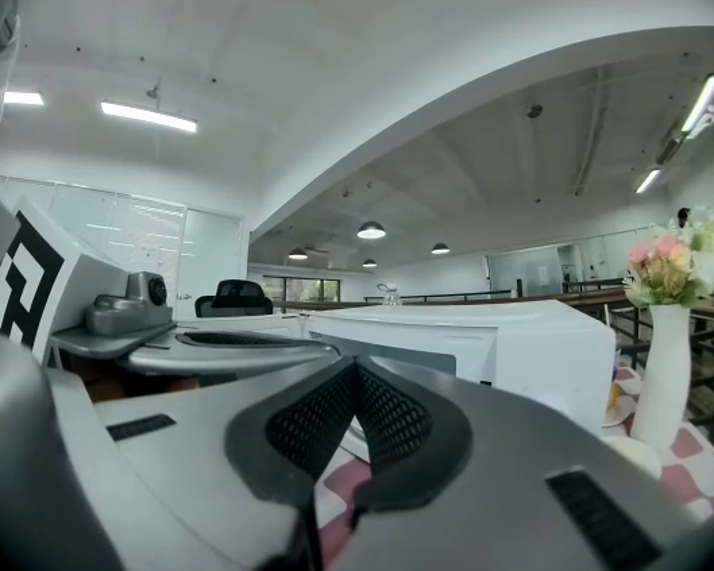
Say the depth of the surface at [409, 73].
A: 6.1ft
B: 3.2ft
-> B
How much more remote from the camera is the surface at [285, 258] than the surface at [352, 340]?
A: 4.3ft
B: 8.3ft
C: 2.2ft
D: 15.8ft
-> D
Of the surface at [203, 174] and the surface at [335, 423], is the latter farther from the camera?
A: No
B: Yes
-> A
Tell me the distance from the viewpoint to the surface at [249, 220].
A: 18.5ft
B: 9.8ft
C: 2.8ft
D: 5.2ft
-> B
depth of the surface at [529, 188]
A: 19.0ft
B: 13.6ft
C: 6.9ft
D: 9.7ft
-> D
